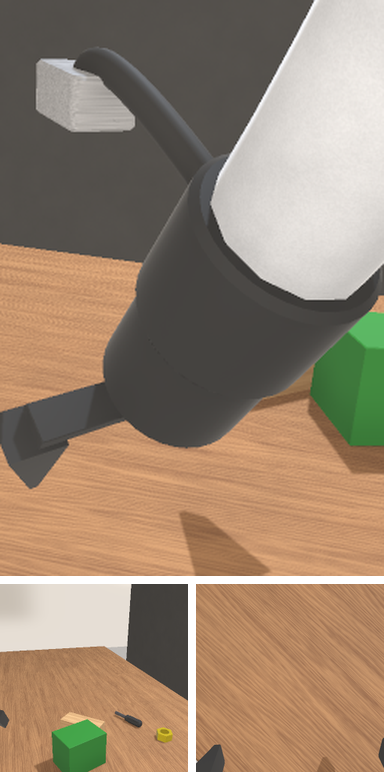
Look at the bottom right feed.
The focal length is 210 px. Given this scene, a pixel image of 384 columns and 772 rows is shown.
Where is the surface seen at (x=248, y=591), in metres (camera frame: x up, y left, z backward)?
(0.086, 0.042, -0.210)

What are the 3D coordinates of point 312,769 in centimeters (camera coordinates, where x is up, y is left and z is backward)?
(-8.0, -2.0, -18.4)

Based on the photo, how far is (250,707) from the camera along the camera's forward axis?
188 millimetres

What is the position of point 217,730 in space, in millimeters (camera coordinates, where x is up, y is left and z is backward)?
(-46, 63, -181)

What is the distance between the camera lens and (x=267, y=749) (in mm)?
183

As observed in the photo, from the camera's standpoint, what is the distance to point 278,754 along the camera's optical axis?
0.183 meters

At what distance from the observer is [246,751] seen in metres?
0.181

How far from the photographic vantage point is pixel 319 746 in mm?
189

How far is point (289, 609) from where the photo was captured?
212mm

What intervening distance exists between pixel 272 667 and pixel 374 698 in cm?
10.2

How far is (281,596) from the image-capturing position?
213mm

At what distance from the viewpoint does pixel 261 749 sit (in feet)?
0.599

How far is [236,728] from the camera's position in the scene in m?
0.183
